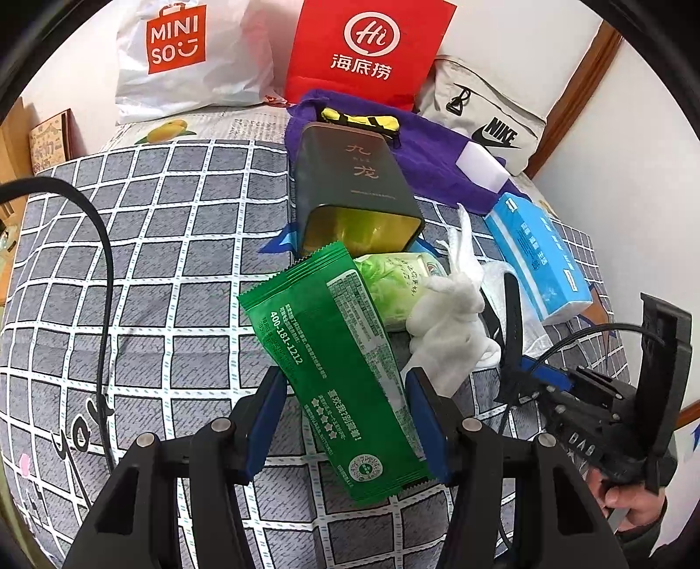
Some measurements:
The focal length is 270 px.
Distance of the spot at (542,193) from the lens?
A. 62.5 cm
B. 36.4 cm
A
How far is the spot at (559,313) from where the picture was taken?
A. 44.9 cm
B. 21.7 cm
B
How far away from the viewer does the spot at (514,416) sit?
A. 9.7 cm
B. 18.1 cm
B
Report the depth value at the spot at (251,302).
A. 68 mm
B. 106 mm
B
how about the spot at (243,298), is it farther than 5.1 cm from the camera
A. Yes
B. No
A
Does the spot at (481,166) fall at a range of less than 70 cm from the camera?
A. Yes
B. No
A
